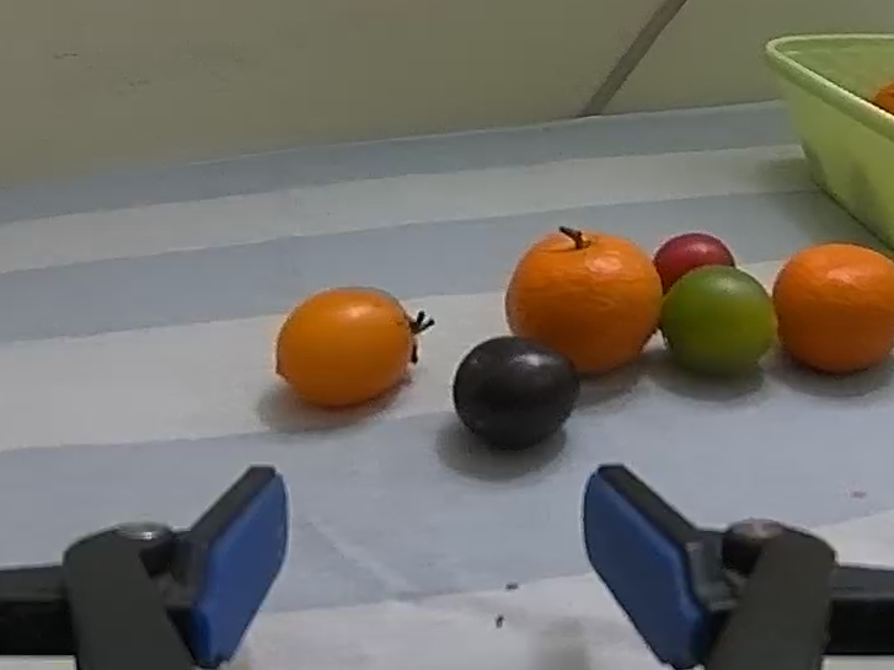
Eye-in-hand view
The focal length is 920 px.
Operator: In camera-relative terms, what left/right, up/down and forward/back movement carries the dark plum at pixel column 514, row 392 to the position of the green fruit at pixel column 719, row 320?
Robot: 2.2 in to the right, 0.6 in up, 0.8 in forward.
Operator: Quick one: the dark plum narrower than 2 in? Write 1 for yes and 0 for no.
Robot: 1
